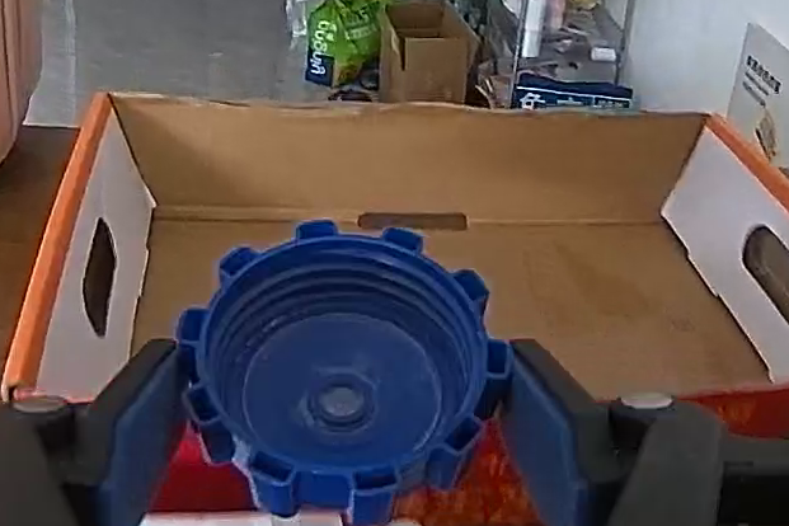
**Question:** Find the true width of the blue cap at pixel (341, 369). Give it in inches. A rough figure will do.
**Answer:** About 2 inches.

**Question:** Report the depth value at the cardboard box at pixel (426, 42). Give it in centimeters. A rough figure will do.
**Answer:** About 222 centimeters.

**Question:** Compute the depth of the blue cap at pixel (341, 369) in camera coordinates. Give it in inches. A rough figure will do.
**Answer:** About 6 inches.

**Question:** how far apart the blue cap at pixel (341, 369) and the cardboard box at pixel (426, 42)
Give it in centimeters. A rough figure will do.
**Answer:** About 209 centimeters.

